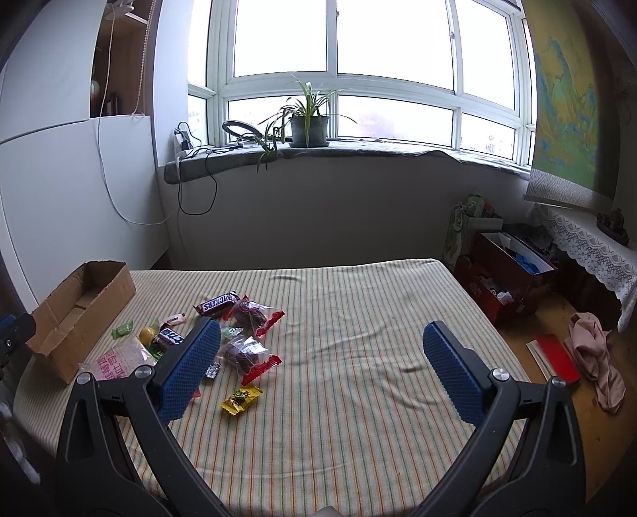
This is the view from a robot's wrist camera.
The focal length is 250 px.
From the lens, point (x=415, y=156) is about 74.9 cm away.
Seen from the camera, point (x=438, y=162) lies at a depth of 75.8 cm.
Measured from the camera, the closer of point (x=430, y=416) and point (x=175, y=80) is point (x=430, y=416).
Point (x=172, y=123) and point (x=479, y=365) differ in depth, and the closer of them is point (x=479, y=365).
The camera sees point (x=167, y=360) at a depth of 6.9 cm.
